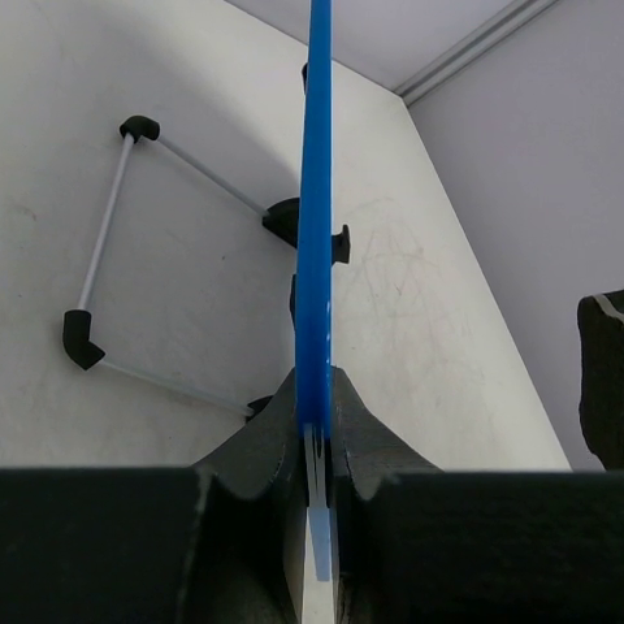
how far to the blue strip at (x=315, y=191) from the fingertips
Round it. 6 centimeters
